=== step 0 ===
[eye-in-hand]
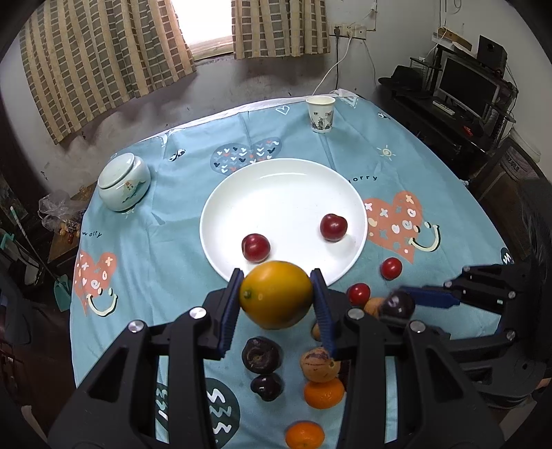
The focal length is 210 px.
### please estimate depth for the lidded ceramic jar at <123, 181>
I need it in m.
0.350

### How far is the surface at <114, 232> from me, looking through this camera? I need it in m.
0.351

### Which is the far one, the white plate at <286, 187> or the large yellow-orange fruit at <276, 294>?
white plate

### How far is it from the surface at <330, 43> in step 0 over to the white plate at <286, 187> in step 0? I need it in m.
1.025

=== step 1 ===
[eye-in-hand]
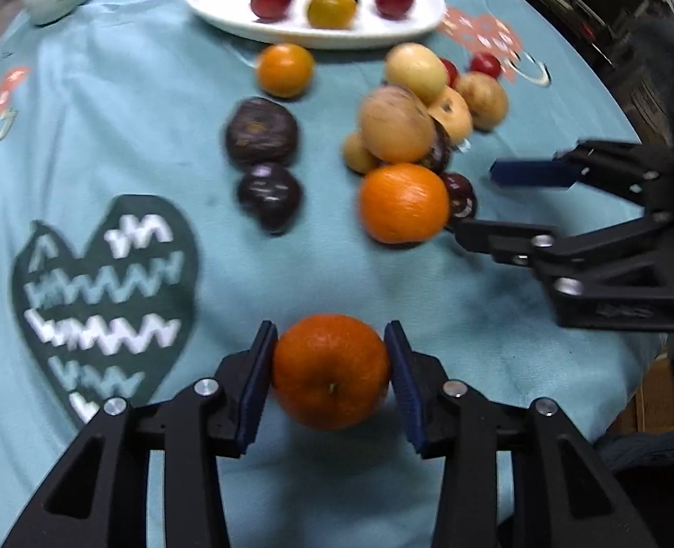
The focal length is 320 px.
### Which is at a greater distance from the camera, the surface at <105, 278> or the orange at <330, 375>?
surface at <105, 278>

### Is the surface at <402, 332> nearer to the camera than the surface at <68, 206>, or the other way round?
surface at <402, 332>

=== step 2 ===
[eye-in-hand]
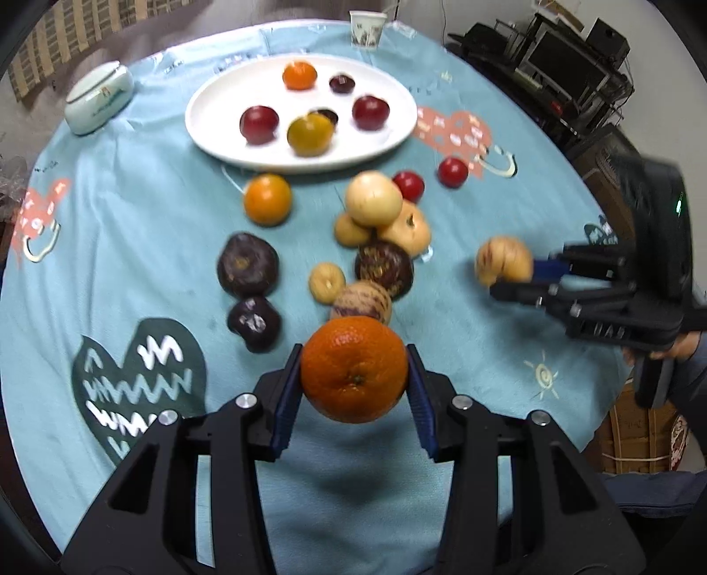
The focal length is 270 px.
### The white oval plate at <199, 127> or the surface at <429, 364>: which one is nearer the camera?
surface at <429, 364>

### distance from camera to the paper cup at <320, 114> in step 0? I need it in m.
0.453

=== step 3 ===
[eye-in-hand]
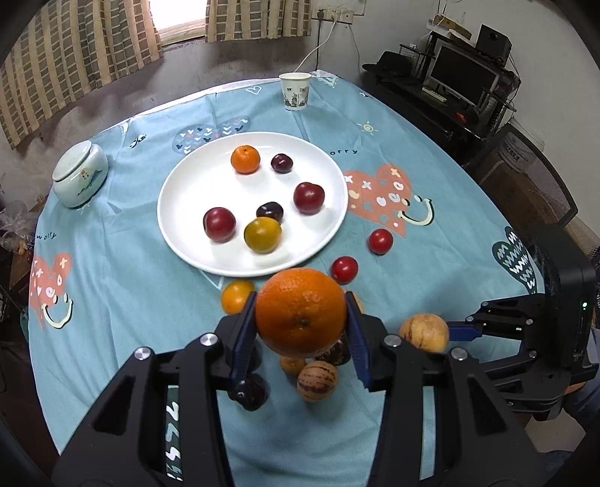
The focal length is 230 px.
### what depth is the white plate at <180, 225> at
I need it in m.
0.268

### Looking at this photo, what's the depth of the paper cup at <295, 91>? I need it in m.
0.429

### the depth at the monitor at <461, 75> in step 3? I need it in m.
0.853

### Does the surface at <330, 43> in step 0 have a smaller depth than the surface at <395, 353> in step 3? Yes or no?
no

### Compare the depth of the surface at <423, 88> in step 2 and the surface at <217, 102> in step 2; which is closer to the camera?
surface at <217, 102> in step 2

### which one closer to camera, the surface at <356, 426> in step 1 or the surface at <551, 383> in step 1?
surface at <356, 426> in step 1

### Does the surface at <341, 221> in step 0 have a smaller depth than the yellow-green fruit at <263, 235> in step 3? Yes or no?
no

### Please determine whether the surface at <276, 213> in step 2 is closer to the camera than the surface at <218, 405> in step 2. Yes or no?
no

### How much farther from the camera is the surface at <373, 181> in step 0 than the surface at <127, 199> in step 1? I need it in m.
0.237

